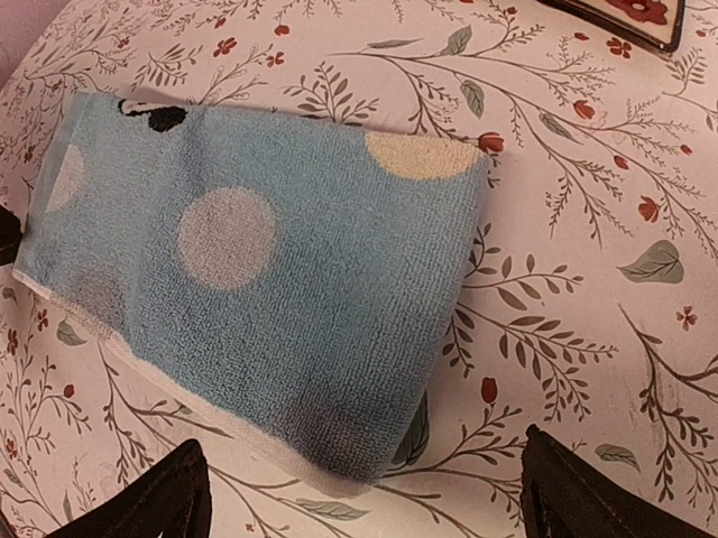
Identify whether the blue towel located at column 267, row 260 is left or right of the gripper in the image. left
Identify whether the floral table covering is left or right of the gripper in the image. right
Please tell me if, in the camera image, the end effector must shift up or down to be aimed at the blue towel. up
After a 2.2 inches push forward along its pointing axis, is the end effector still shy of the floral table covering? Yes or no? no
